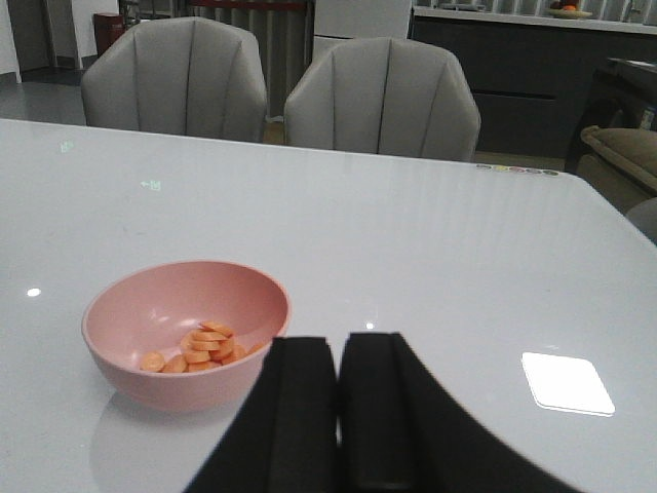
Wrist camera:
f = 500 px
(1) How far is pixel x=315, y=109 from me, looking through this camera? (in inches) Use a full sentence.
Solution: In this image, the depth of pixel x=315, y=109 is roughly 49.4 inches.
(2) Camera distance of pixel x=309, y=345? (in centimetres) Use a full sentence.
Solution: The estimated depth of pixel x=309, y=345 from the camera is 10.5 centimetres.
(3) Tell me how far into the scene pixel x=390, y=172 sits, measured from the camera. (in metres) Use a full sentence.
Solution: Pixel x=390, y=172 lies at roughly 0.834 metres from the camera.
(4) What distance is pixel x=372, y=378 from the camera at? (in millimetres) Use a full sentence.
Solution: Seen from the camera, pixel x=372, y=378 lies at a depth of 93 millimetres.
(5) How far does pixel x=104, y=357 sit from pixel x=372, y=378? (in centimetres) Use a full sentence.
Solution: A string stretched from pixel x=372, y=378 to pixel x=104, y=357 would measure 24.7 centimetres.
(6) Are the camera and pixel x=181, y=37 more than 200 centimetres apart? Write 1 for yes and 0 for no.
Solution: 0
